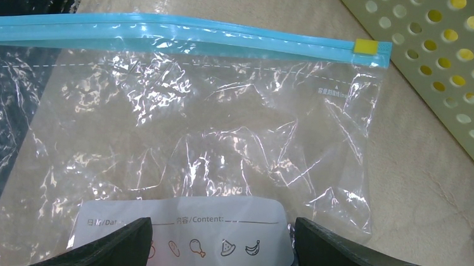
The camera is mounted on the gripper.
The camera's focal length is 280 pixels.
Suppose a sheet of paper hides the photo's left half. Would most of the teal-blue zip strip be hidden? yes
Should someone who says the teal-blue zip strip appears left of the gripper in the wrist camera view be corrected? no
